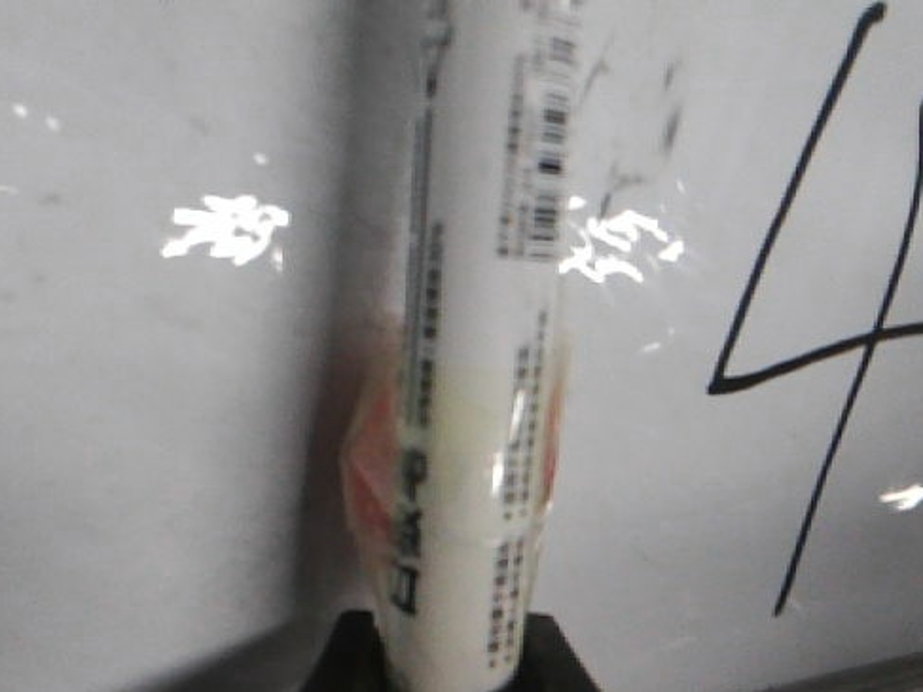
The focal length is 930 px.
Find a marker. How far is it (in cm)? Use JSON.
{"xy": [478, 393], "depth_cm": 9.6}
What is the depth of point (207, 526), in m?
0.12
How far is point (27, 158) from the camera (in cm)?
9.4
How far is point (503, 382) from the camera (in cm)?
9.6
